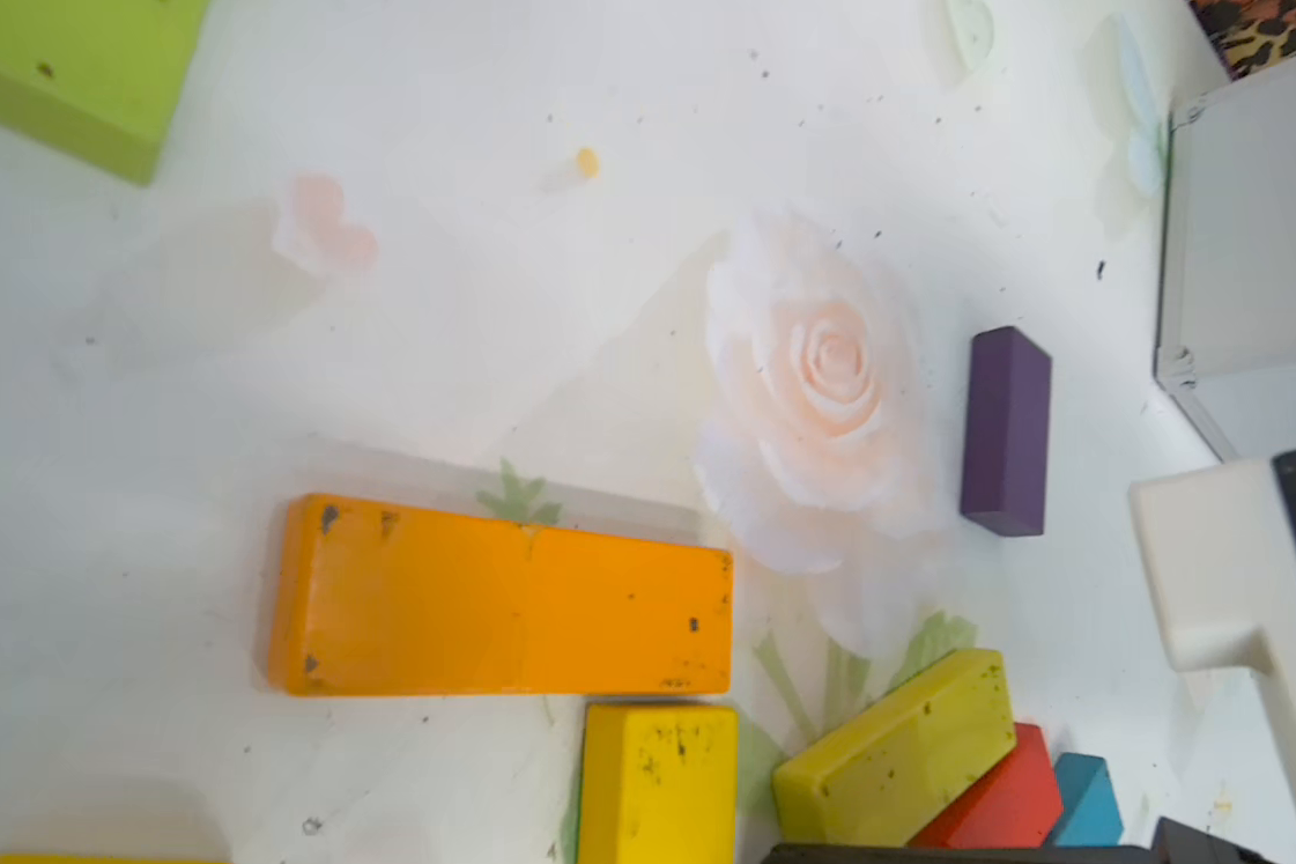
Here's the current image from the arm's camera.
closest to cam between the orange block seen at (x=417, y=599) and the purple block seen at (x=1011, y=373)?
The orange block
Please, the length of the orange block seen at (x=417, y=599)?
8.6 centimeters
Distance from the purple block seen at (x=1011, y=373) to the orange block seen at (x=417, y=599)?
20.6 centimeters
